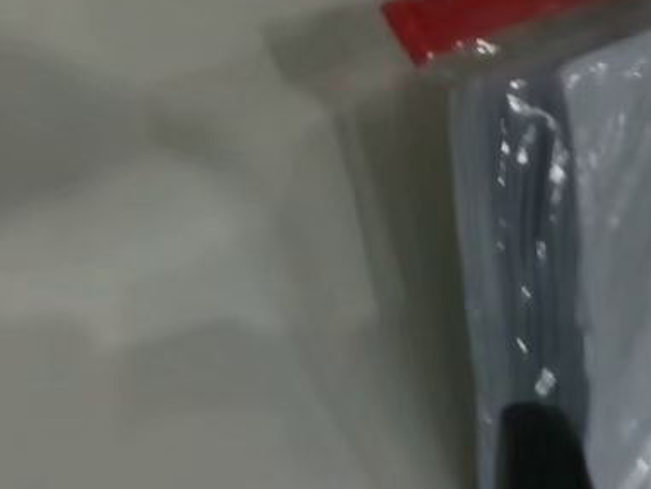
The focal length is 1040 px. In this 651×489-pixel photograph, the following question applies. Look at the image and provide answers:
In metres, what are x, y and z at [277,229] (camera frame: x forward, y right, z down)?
(0.195, -0.009, -0.003)

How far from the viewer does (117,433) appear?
0.596 feet

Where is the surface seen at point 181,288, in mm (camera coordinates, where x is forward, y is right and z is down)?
(187, -25, 8)

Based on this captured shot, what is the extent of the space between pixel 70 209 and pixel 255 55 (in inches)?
1.74

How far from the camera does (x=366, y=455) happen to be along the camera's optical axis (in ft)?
0.665

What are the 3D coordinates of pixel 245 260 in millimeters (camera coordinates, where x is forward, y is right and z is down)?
(192, -15, 3)

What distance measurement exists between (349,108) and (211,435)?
0.220ft

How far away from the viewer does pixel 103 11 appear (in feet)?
0.596

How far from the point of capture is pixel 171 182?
7.34 inches

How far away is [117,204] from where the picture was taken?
0.182m

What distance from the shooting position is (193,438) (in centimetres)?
18.8

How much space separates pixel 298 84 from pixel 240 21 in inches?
0.62

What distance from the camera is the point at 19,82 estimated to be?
0.575ft

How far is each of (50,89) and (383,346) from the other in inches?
3.11

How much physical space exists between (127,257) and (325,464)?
2.15 inches

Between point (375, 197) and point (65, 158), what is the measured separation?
2.35 inches

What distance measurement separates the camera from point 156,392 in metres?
0.185

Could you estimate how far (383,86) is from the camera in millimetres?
205
